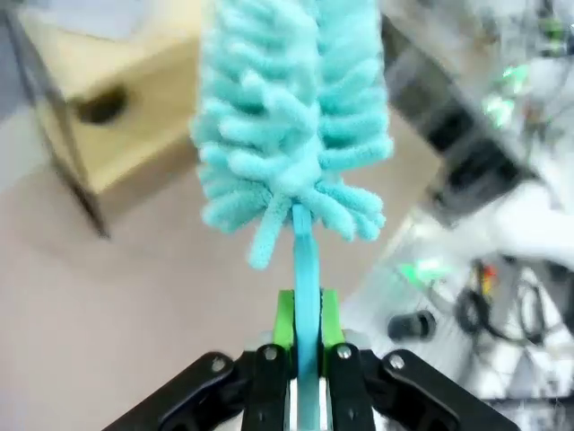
What's the range from the camera to pixel x=85, y=156 (cm)? Digits only.
38.0
Would pixel x=283, y=144 be more than 20 cm from the camera in this shot?
No
Between pixel x=144, y=236 and pixel x=85, y=156, what's the distance (cm)? Digits only.
19.1
Measure how far pixel x=223, y=184 and pixel x=77, y=29 are from each other. Report lengths in cm. Digits only.
27.0
